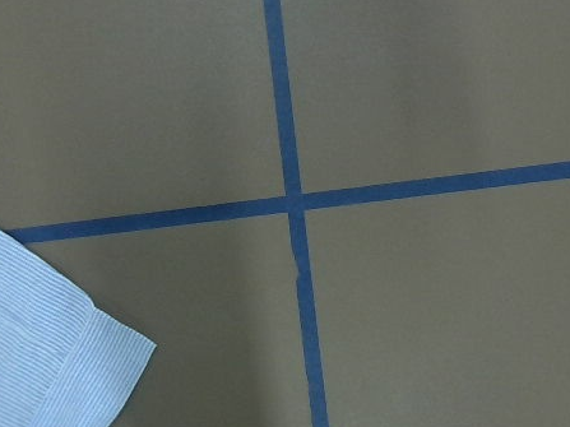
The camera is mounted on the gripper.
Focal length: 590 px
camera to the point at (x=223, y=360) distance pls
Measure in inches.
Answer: 13.9in
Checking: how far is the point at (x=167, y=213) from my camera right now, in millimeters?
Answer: 360mm
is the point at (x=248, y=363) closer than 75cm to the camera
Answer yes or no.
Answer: yes
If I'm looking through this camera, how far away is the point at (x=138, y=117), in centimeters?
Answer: 36.4cm
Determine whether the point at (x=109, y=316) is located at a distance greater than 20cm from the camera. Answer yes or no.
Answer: yes
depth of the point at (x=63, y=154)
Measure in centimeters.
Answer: 36.7cm
